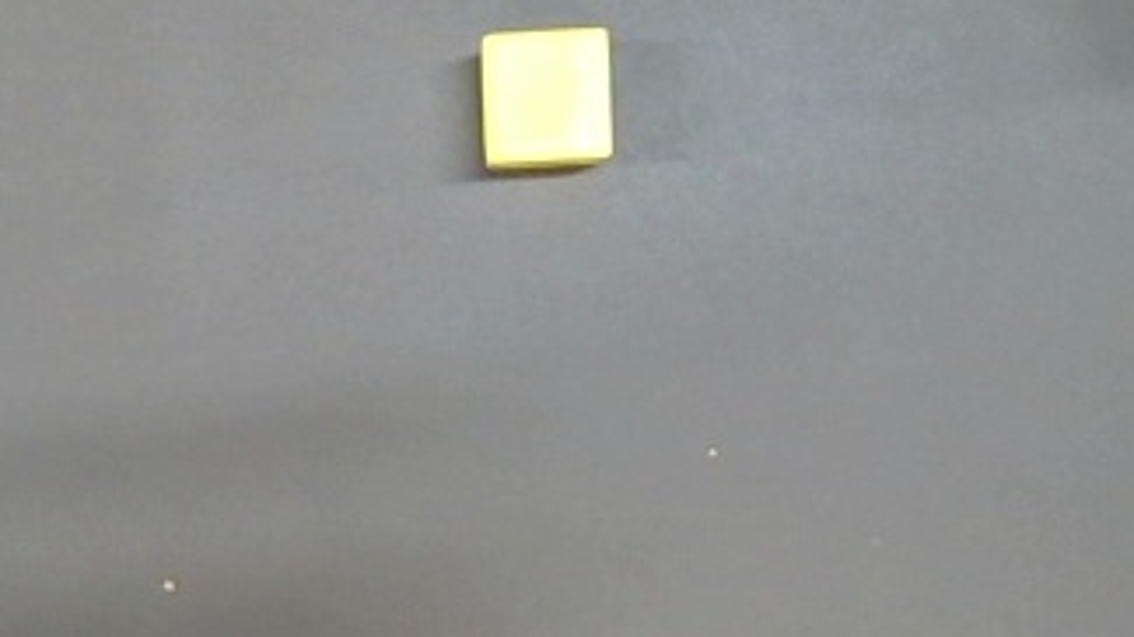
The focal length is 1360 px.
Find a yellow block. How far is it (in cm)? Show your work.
Pixel: (547, 92)
Endpoints: (543, 33), (550, 166)
Span in the image = √((550 − 543)² + (166 − 33)²) = 133 px
Actual span ≈ 5.0 cm
Depth = focal length × actual span / span in the image = 1360 × 5.0 / 133 = 51.1 cm
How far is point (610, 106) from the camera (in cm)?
55.7
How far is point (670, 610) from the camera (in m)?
0.586
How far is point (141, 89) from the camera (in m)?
0.564
